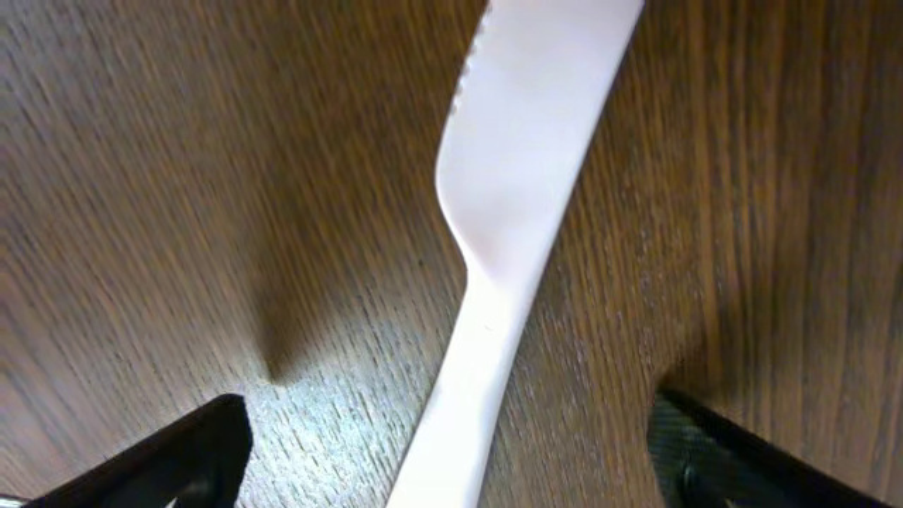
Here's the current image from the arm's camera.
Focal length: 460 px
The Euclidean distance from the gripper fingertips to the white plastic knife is 73 mm.
